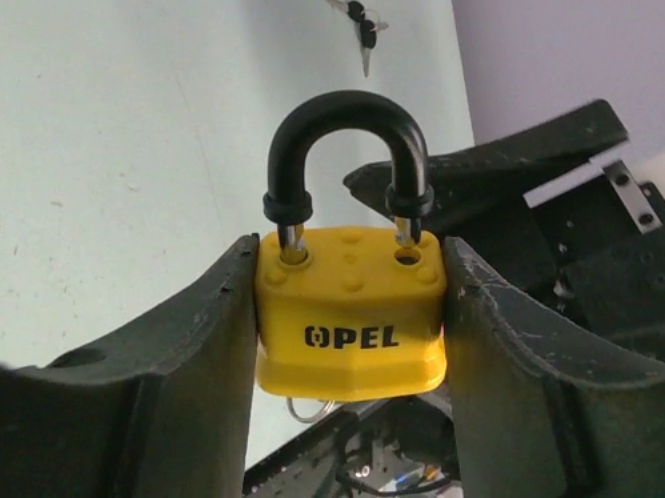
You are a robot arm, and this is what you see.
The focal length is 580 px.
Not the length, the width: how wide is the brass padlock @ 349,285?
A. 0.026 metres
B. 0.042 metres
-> B.
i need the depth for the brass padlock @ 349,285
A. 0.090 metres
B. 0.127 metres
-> B.
